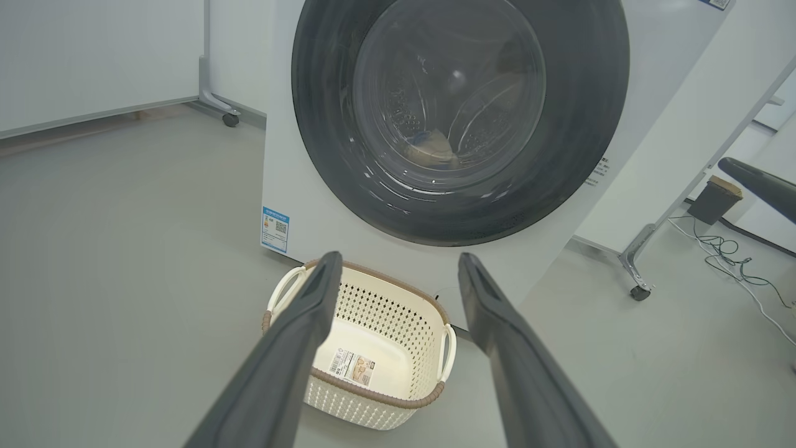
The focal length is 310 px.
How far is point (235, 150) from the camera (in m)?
1.130
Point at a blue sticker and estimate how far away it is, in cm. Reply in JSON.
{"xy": [275, 219], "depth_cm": 67.0}
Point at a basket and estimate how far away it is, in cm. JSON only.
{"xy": [380, 372], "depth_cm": 57.0}
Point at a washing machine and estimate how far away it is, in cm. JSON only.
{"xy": [462, 111], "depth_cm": 50.5}
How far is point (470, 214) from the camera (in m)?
0.510
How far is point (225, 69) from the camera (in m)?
1.277
